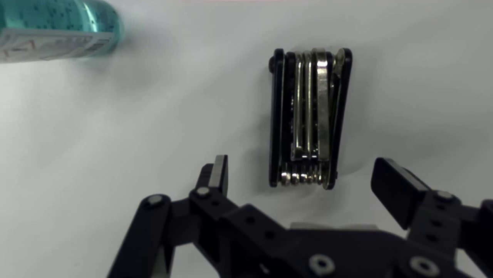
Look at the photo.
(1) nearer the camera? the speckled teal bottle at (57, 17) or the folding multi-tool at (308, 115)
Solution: the speckled teal bottle
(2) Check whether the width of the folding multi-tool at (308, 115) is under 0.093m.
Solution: yes
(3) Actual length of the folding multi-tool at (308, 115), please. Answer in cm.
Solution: 8cm
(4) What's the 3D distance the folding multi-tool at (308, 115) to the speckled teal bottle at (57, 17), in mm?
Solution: 131mm
